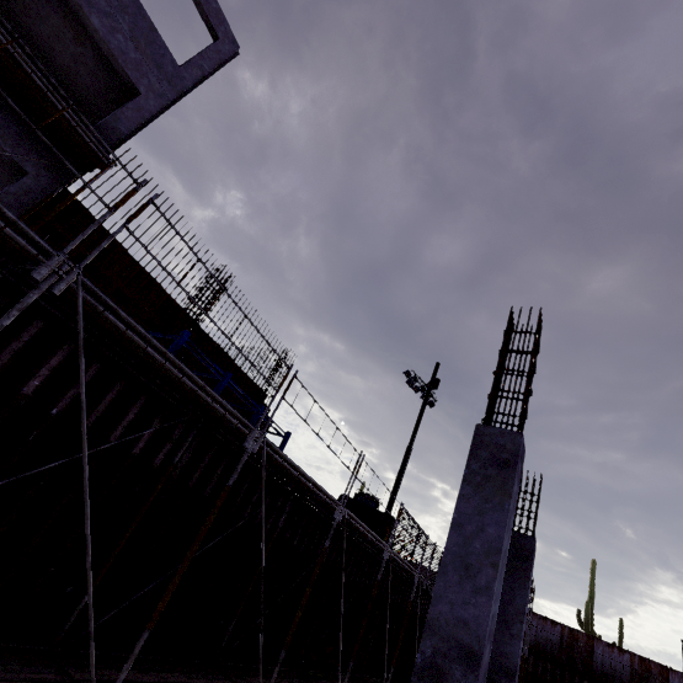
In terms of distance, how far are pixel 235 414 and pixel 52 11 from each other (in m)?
12.7

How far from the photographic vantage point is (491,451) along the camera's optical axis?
16.6 feet

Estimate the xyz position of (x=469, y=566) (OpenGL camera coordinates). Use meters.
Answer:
(1.44, -2.50, -4.36)

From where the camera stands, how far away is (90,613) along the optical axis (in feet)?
16.1

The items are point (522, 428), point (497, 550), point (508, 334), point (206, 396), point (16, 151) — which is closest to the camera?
point (497, 550)

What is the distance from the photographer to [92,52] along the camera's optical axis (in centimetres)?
1145

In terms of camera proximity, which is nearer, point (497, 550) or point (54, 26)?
point (497, 550)

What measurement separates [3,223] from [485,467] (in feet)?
19.2

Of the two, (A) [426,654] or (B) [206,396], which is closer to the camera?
(A) [426,654]

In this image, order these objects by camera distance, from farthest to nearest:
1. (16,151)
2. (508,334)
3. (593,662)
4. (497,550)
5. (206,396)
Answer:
(593,662)
(16,151)
(508,334)
(206,396)
(497,550)

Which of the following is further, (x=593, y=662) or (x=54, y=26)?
(x=593, y=662)

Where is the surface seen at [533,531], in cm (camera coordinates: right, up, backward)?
(427, -419, -861)

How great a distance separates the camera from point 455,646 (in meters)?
3.99

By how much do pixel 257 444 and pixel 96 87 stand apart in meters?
12.7

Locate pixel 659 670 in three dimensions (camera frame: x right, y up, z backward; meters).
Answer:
(20.11, -20.73, -24.42)

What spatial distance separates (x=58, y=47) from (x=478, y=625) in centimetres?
1705

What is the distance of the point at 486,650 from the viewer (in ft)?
13.3

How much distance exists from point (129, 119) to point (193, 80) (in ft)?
9.41

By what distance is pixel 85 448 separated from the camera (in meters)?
4.67

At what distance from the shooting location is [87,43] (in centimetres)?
1129

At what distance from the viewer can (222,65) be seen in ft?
44.6

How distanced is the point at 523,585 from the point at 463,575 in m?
5.08

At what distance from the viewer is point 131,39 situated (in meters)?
10.9
